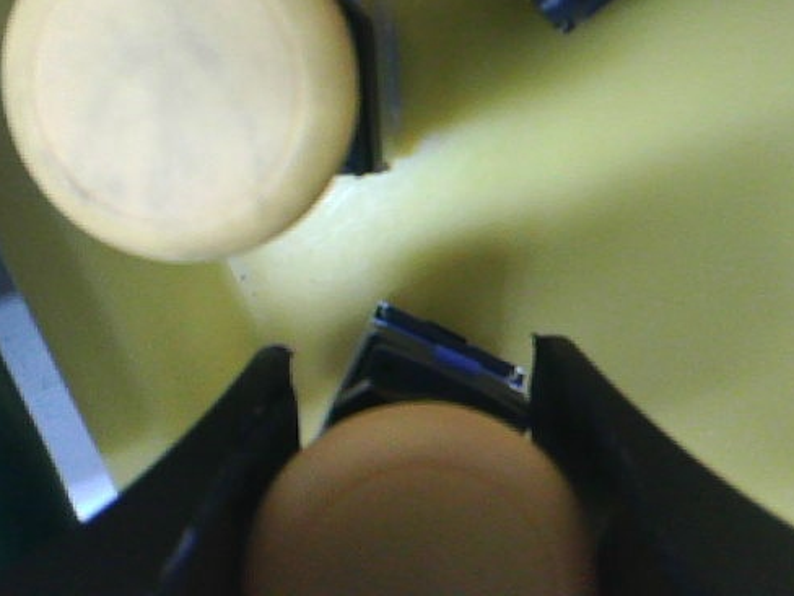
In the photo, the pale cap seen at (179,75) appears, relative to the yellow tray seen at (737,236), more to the left.
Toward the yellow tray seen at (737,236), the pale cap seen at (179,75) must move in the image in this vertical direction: down.
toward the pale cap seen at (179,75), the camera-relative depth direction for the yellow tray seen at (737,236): closer
